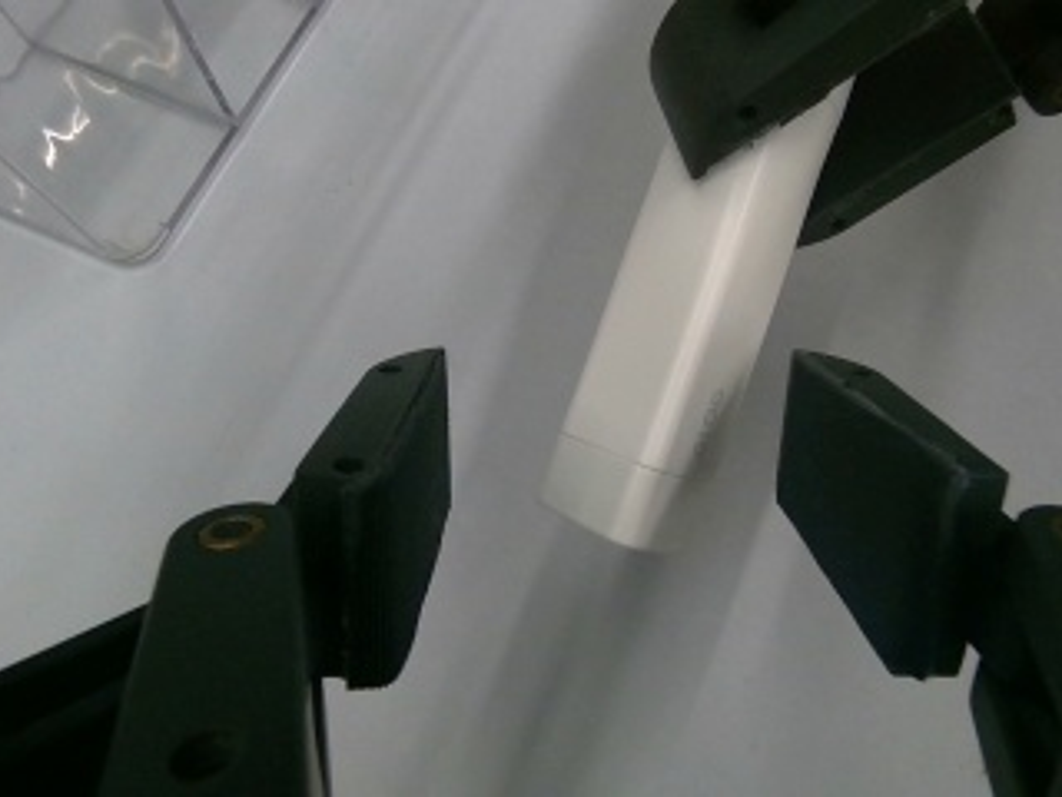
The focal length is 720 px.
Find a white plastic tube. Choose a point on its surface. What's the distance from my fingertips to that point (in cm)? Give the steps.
Where the fingertips would meet: at (632, 446), depth: about 11.4 cm
White plastic tube: at (685, 320), depth: about 10.1 cm
Forward = object depth - fingertip depth = 10.1 - 11.4 = -1.3 cm
Right of the fingertips: about 0.6 cm
Down from the fingertips: about -1.9 cm
Total distance = sqrt(forward^2 + right^2 + down^2) = sqrt((-1.3)^2 + 0.6^2 + (-1.9)^2) = 2.4 cm
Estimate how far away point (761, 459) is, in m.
0.164
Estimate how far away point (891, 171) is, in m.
0.112
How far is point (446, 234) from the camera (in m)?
0.174
